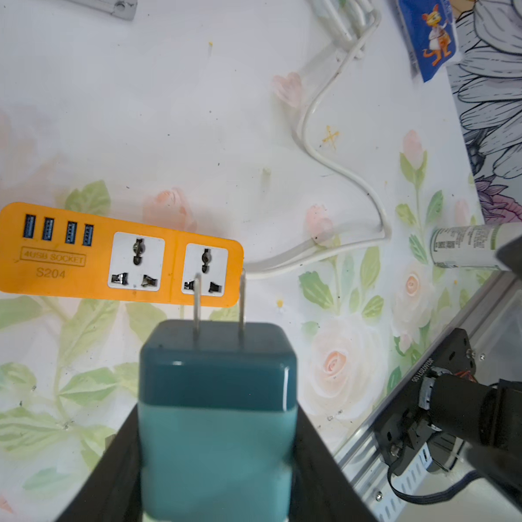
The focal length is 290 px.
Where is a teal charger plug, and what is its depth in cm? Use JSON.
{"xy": [219, 406], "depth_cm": 8.3}
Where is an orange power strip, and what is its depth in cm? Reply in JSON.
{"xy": [62, 252], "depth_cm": 17.8}
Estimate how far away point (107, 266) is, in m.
0.19
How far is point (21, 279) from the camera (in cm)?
16.9
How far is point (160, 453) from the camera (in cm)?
8.4
